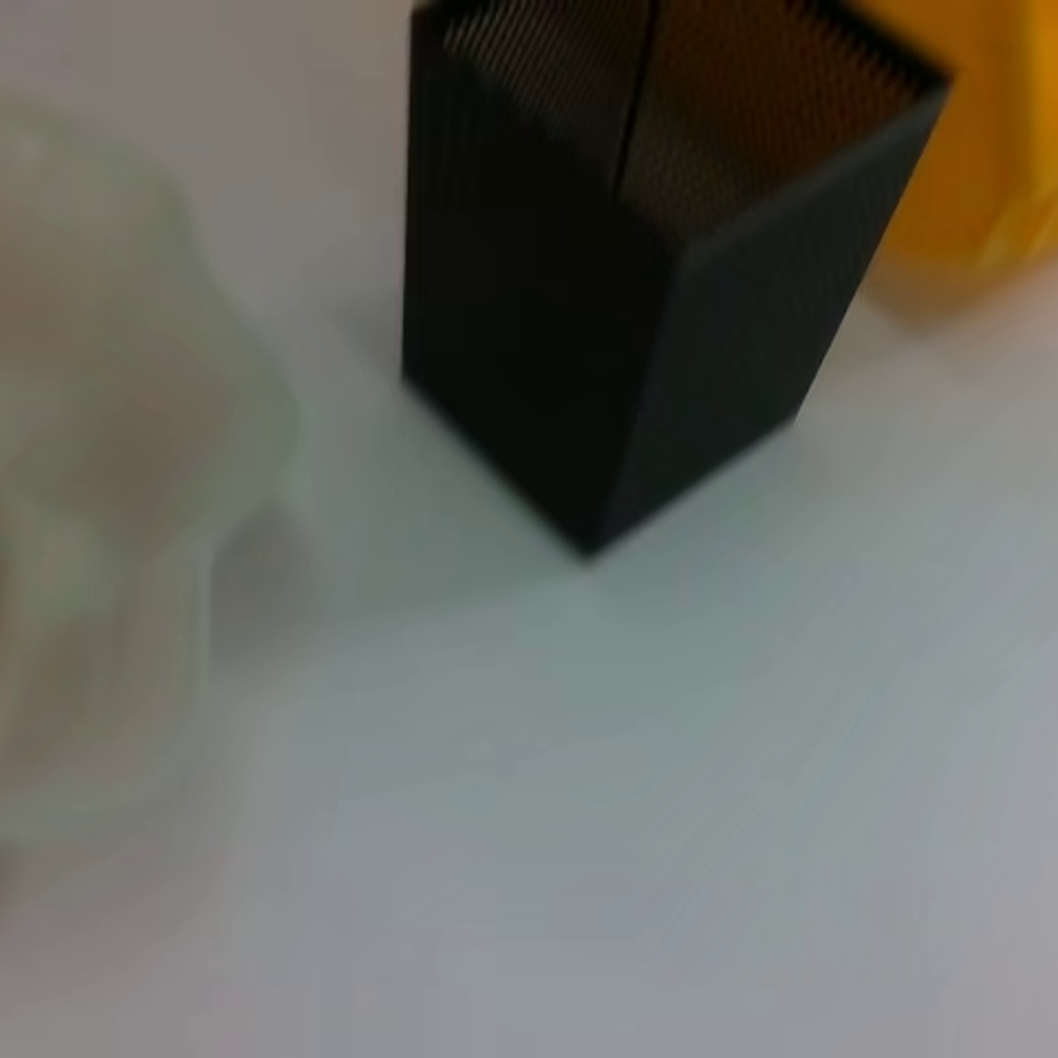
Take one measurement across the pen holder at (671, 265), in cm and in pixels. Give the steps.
True size ≈ 9.6 cm
Opposite edges: (406, 277), (860, 277)
Size in pixels = 860 - 406 = 454 px
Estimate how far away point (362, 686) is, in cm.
28.7
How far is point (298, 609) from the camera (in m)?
0.295
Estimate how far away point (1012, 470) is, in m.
0.328
